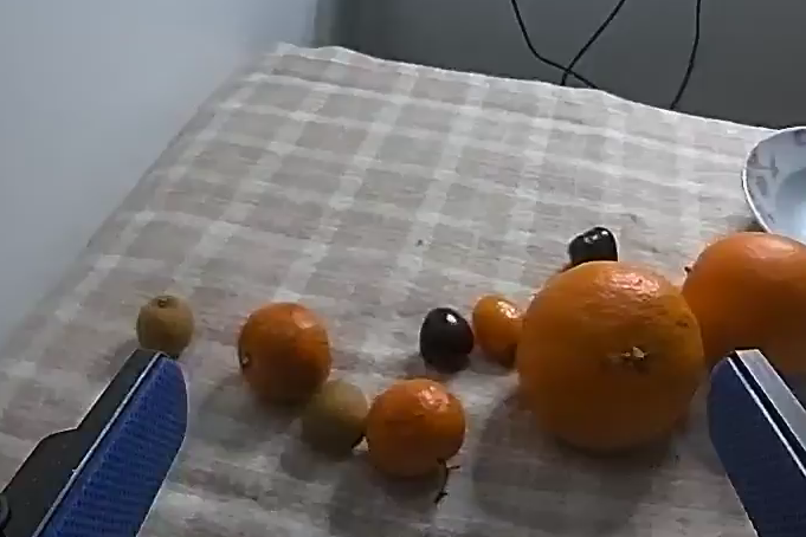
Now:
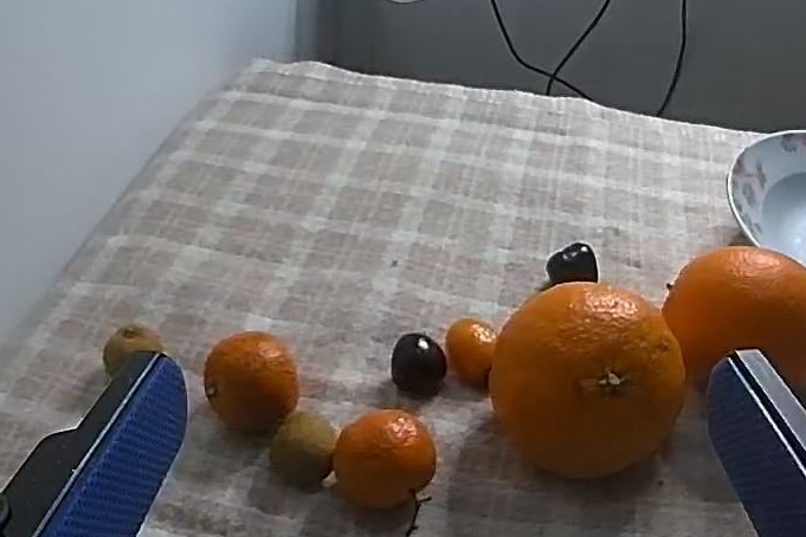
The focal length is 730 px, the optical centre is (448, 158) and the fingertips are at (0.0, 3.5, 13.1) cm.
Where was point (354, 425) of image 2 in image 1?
[386, 394]
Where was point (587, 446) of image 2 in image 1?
[611, 418]
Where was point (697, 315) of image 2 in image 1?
[714, 296]
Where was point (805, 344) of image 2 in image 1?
out of view
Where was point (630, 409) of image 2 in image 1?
[650, 384]
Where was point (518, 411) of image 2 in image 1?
[544, 383]
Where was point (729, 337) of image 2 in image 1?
[742, 321]
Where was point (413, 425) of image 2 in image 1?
[444, 394]
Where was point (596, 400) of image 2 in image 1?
[620, 372]
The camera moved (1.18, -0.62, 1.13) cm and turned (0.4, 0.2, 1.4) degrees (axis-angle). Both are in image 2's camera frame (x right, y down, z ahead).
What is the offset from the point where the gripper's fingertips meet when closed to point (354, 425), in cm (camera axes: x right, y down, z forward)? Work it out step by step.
In image 1: (386, 394)
Lens distortion: too large to triangulate
Depth ~ 24.1 cm
Right of the camera ~ -3.3 cm
Down from the camera ~ 9.3 cm
From the fingertips = (right, down, depth) - fingertips = (-3.3, 9.3, 24.1) - (0.0, 3.5, 13.1) = (-3.3, 5.8, 11.0) cm
Would the fingertips close on that exact spot? no
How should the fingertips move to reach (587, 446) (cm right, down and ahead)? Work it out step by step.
In image 1: (611, 418)
Lens distortion: large, but it has little effect on this depth
Corrected for the turn = (611, 418) rotated by (-0.4, -0.2, -1.4) degrees = (615, 420)
Disparity in x = 615 - 587 = 28 px
Pixels from centre = 615 - 448 = 167 px
Depth = (focal length * move right - pixels from centre * move ahead) / disparity = (730 * 1.18 - 167 * 1.13) / 28 = (861.4 - 188.71) / 28 = 672.69 / 28 = 24.0 cm
Right of the camera ~ 4.9 cm
Down from the camera ~ 10.1 cm
From the fingertips = (right, down, depth) - fingertips = (4.9, 10.1, 24.0) - (0.0, 3.5, 13.1) = (4.9, 6.6, 10.9) cm
Would the fingertips close on that exact spot? no
